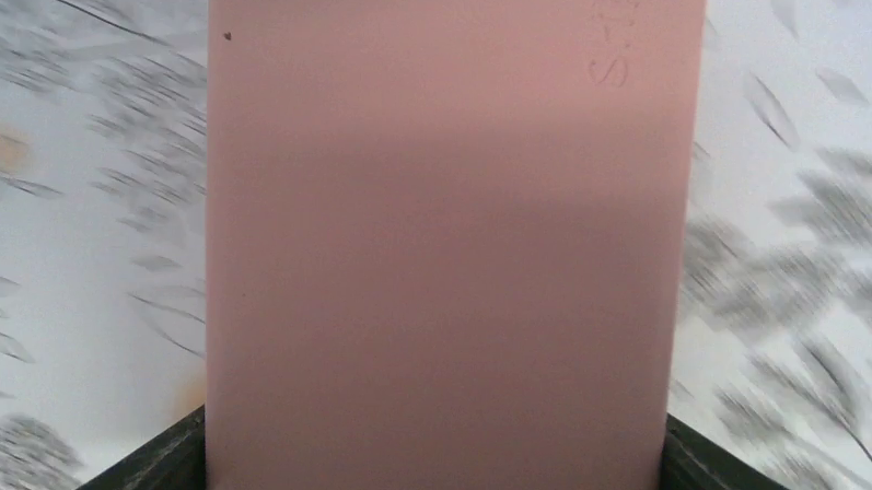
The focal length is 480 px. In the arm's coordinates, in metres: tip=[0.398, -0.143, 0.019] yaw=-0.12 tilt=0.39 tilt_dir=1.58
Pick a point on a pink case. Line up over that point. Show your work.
Pink case: pixel (451, 120)
Going straight down, the gripper lands at: (419, 417)
Gap right in the image ≈ 0.007 m
Gap up in the image ≈ 0.053 m
Image right, in the arm's axes = (cos(yaw), sin(yaw)) = (cos(-0.12), sin(-0.12)) = (0.993, -0.120)
Image up, in the arm's axes = (-sin(yaw), cos(yaw)) = (0.120, 0.993)
Move = gap right × image right + gap up × image up = 0.007 × (0.993, -0.120) + 0.053 × (0.120, 0.993) = (0.013, 0.052) m
Target = tip + move = (0.398, -0.143) + (0.013, 0.052) = (0.411, -0.091) m
Length of the move = √(0.013² + 0.052²) = 0.054 m
Lined up already (within 0.02 m)? 0.054 ≥ 0.02, so no
